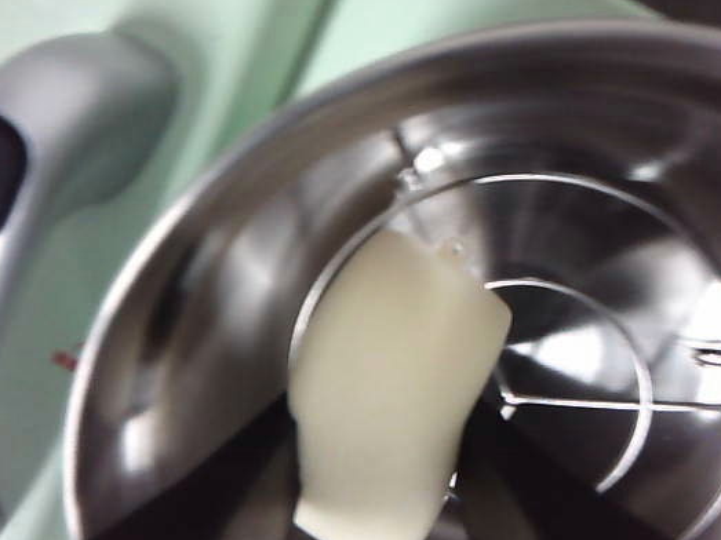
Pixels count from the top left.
Prompt: Camera distance of the spot at pixel x=141, y=101?
Response: 12.6 cm

Prompt: In three-dimensional space, how far apart are the smooth bun at pixel x=390, y=413 and the steel pot at pixel x=200, y=302?
Response: 4.8 cm

Prompt: What is the depth value of the spot at pixel x=385, y=236?
Response: 10.5 cm

